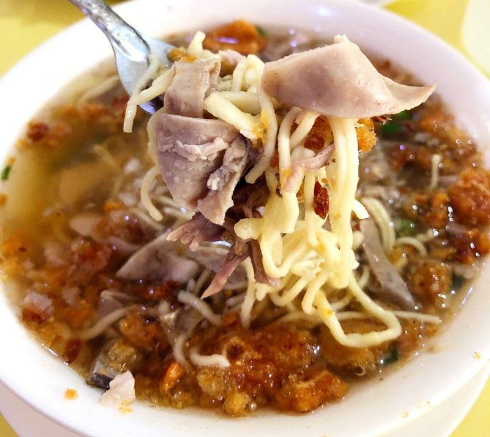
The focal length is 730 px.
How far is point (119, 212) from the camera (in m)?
0.260
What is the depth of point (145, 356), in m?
0.223
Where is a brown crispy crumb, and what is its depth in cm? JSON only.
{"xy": [235, 38], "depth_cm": 30.6}
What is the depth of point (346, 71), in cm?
18.0
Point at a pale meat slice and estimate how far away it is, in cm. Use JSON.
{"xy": [339, 83], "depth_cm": 17.9}
